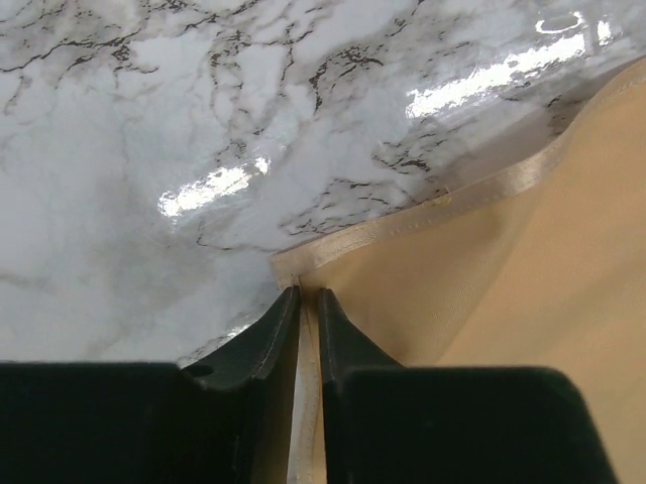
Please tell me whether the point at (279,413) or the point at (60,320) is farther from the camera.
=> The point at (60,320).
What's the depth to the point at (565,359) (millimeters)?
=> Approximately 163mm.
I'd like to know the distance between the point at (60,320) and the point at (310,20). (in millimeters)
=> Approximately 147mm.
